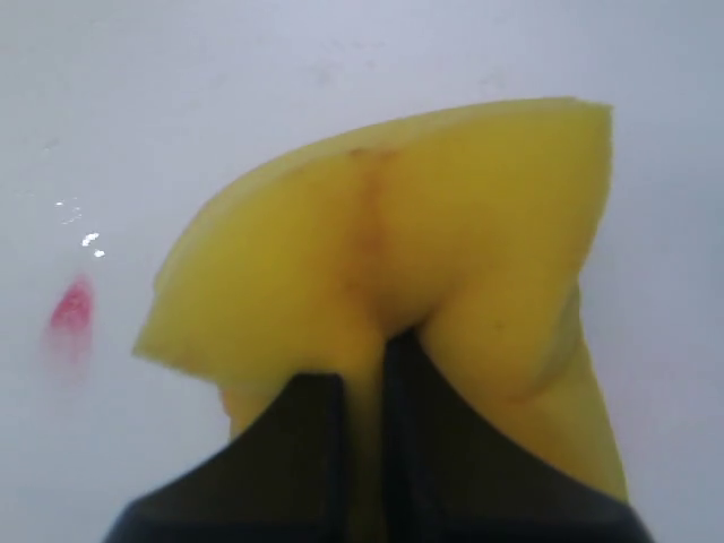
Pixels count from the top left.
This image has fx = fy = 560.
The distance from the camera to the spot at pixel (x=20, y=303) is 16 cm.
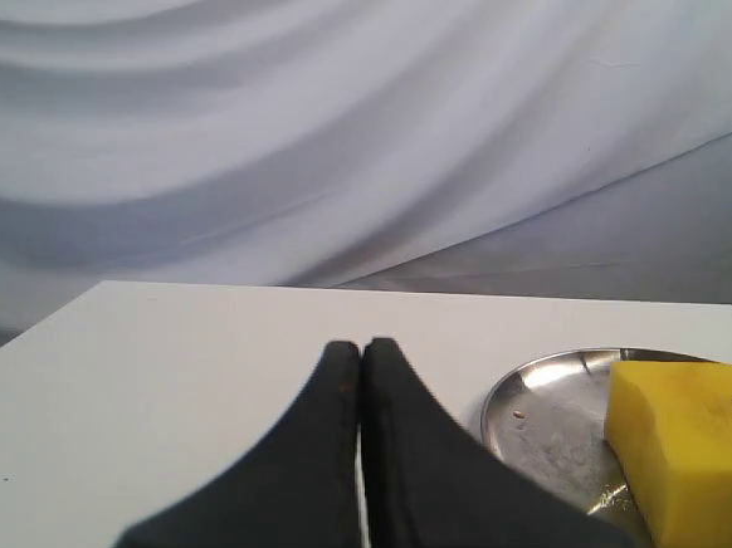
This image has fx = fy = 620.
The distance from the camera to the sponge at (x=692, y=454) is 36 cm.
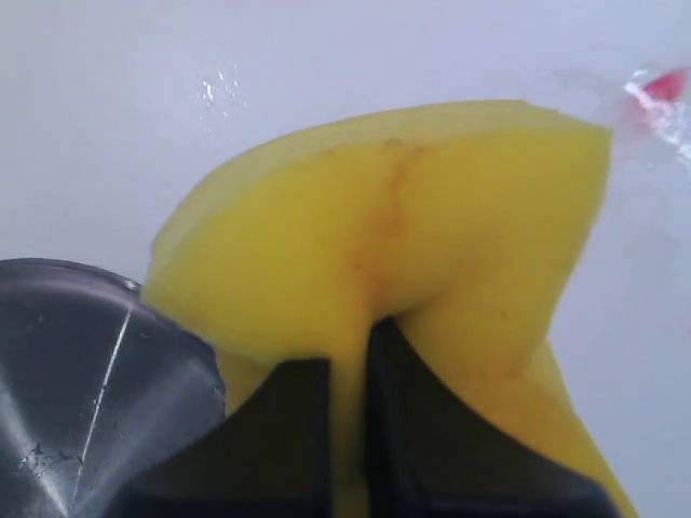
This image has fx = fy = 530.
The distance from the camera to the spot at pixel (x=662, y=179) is 21 cm.
